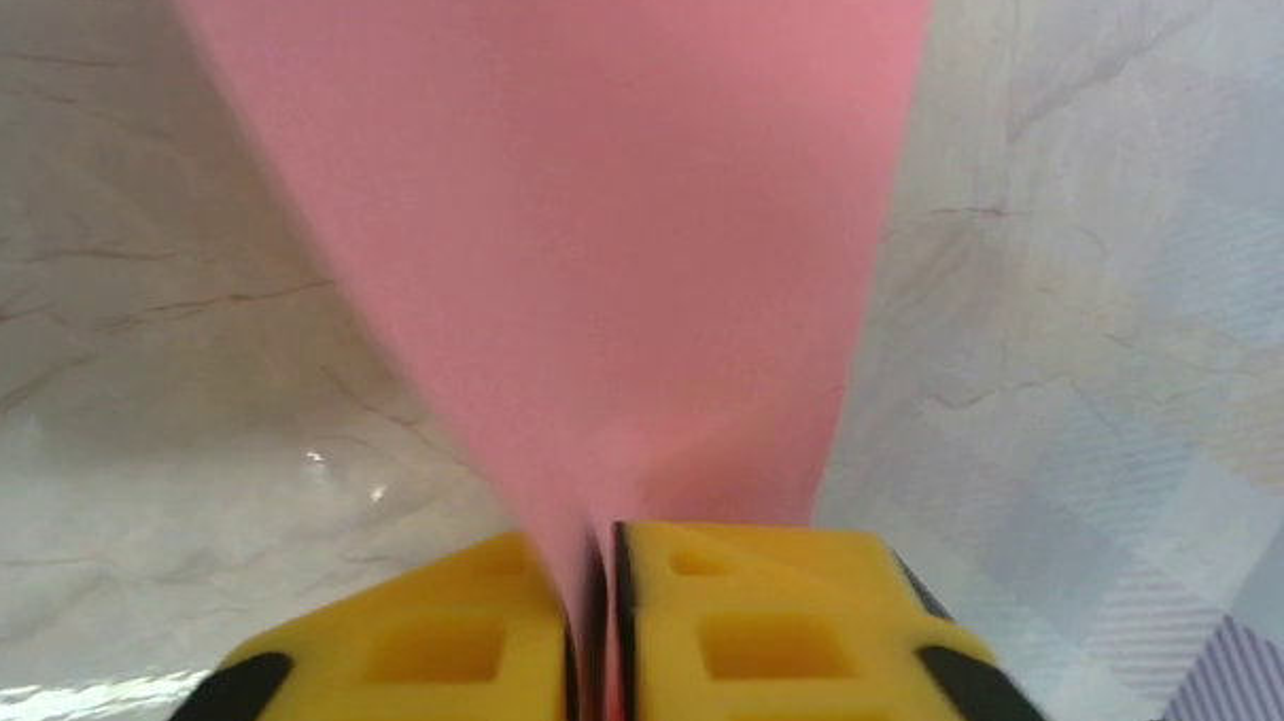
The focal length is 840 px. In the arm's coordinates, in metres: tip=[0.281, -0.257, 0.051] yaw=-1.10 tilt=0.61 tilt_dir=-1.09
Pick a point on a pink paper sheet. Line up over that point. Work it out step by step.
Pink paper sheet: pixel (554, 15)
Where the gripper would land: (462, 413)
Offset right in the image ~ 0.016 m
Offset up in the image ~ 0.053 m
Image right, in the arm's axes = (cos(yaw), sin(yaw)) = (cos(-1.10), sin(-1.10)) = (0.454, -0.891)
Image up, in the arm's axes = (-sin(yaw), cos(yaw)) = (0.891, 0.454)
Move = offset right * image right + offset up * image up = 0.016 * (0.454, -0.891) + 0.053 * (0.891, 0.454) = (0.054, 0.010) m
Target = tip + move = (0.281, -0.257) + (0.054, 0.010) = (0.335, -0.247) m
Distance to move = sqrt(0.054**2 + 0.010**2) = 0.055 m
Lined up before moving (within 0.02 m)? 0.055 >= 0.02, so no
